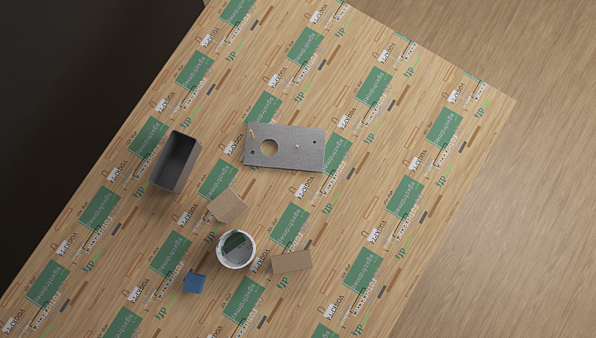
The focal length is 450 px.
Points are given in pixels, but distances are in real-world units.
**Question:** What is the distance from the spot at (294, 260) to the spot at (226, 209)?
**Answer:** 164 mm

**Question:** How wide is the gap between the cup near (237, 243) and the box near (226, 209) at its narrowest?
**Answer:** 15 mm

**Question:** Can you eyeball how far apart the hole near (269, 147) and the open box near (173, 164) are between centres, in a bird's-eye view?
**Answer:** 176 mm

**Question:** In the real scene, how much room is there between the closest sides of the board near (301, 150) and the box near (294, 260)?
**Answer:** 146 mm

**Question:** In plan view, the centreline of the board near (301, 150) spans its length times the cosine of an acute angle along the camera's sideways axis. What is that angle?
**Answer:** 5°

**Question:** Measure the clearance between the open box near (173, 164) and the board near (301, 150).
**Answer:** 84 mm

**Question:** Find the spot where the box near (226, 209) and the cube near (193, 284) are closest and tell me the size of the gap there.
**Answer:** 103 mm

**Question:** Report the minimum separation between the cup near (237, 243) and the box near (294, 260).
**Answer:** 28 mm

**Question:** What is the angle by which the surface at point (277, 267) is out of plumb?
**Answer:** 90°

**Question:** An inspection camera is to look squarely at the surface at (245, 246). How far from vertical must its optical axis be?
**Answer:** 0°

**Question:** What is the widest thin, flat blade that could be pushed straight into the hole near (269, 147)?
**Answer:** 34 mm

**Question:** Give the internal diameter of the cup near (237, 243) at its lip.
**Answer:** 62 mm

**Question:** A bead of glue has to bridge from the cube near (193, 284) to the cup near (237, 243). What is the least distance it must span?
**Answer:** 43 mm

